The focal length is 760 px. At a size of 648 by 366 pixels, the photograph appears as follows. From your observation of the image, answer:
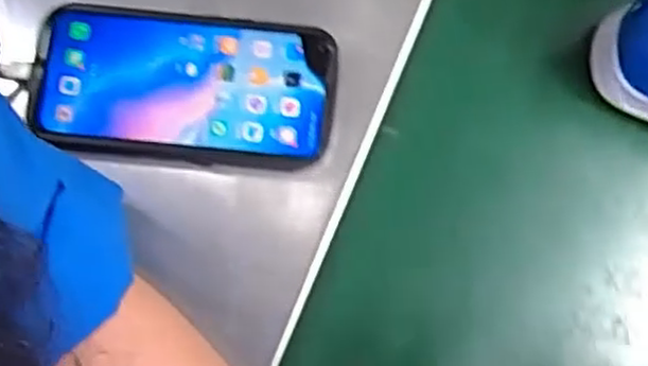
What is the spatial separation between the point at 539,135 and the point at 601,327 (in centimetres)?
11.5

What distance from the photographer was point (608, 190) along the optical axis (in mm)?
440

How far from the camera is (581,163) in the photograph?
0.442 meters

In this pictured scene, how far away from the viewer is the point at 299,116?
0.408m

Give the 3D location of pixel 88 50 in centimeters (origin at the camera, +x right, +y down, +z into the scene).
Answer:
(-12.7, -7.2, 41.6)

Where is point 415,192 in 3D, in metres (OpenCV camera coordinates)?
(0.053, 0.006, 0.438)

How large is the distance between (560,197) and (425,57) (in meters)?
0.113

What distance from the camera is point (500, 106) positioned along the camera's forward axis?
44.4 cm

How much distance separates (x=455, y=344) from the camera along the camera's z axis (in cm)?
42.7

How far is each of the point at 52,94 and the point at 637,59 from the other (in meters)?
0.314

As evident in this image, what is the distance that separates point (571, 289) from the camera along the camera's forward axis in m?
0.430

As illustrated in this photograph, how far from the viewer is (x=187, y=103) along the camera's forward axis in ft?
1.346

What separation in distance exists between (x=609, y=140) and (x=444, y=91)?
0.335ft

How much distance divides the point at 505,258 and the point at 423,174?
0.222ft

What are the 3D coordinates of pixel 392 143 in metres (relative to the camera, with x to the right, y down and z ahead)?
(0.040, -0.023, 0.438)

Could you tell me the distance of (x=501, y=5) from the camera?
0.448 metres

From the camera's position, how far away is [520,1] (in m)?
0.451

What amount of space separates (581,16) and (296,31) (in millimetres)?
175
